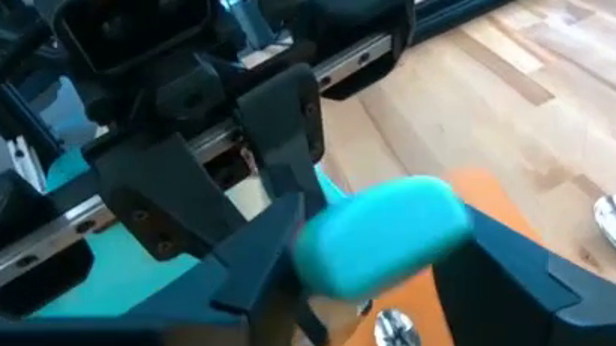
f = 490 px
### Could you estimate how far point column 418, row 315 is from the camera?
Its depth is about 35.6 cm.

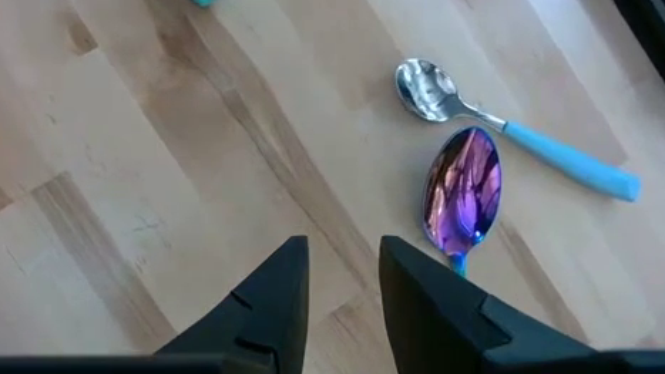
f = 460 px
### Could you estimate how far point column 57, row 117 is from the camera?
Its depth is about 21.1 cm.

